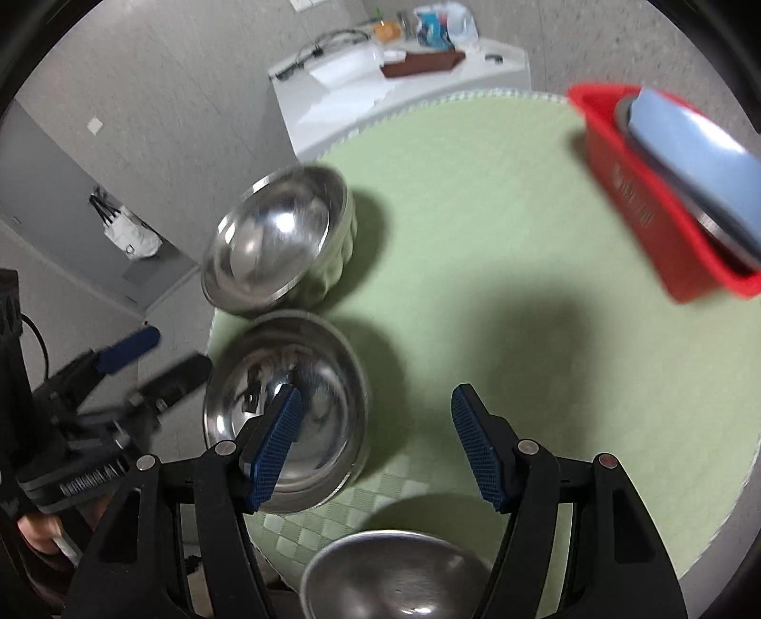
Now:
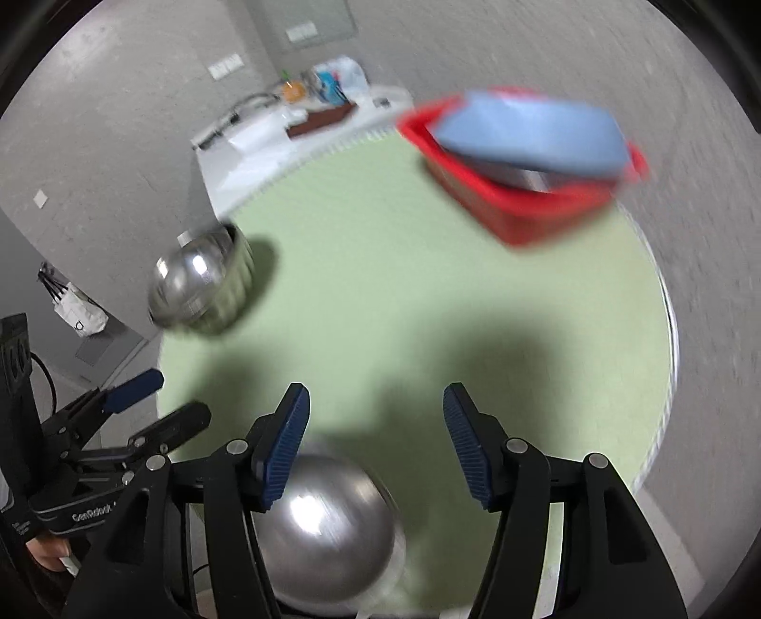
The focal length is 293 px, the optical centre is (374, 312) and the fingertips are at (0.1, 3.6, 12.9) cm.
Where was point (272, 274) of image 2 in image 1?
[378, 242]
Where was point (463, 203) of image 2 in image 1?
[626, 213]
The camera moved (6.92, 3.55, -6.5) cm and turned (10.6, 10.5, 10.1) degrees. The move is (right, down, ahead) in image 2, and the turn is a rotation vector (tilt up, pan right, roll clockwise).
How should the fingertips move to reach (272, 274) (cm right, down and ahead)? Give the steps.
In image 1: (378, 242)
Lens distortion: too large to triangulate
Depth by eye ≈ 31.3 cm
Right of the camera ≈ -11.5 cm
Down from the camera ≈ -4.2 cm
Offset = (right, down, depth) - fingertips = (-11.5, -4.2, 31.3) - (0.1, 3.6, 12.9) = (-11.6, -7.8, 18.4) cm
Between the fingers? no
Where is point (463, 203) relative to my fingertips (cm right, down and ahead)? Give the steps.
In image 1: (626, 213)
Lens distortion: too large to triangulate
Depth by eye ≈ 27.9 cm
Right of the camera ≈ 9.1 cm
Down from the camera ≈ -11.3 cm
Offset = (right, down, depth) - fingertips = (9.1, -11.3, 27.9) - (0.1, 3.6, 12.9) = (9.0, -14.9, 15.0) cm
Between the fingers? no
